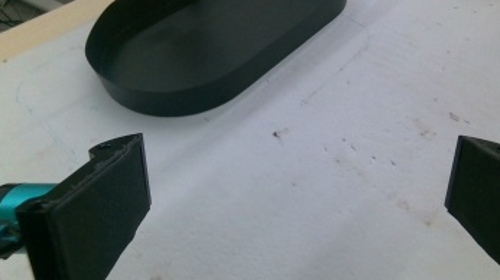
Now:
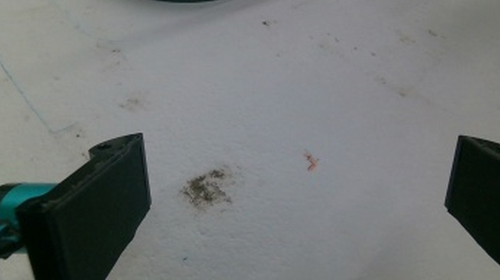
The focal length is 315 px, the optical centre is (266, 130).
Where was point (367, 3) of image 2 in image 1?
[381, 80]
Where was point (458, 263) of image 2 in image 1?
out of view
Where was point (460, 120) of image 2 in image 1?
hidden
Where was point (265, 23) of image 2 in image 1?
[275, 135]
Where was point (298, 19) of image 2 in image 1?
[309, 121]
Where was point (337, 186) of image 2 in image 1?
out of view
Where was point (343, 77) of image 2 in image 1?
[363, 206]
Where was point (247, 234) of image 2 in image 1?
out of view
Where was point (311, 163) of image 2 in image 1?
out of view
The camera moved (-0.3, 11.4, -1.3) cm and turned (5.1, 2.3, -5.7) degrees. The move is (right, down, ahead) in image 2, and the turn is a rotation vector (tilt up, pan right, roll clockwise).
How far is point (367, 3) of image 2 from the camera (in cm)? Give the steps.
Match in image 1: (381, 80)
Lens distortion: small
Without the rotation = (381, 80) rotated by (-5.1, -2.3, 5.7) degrees = (369, 120)
Disparity in y = 120 − 3 = 117 px
Pixels from centre = 120 − 130 = -10 px
Depth = (focal length × move down − pixels from centre × move ahead) ÷ disparity = (315 × 11.4 − (-10) × (-1.3)) ÷ 117 = (3591 − 13) ÷ 117 = 3578 ÷ 117 = 30.6 cm
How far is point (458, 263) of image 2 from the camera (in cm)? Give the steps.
Match in image 1: out of view, so can't triangulate
Depth ≈ 14.0 cm
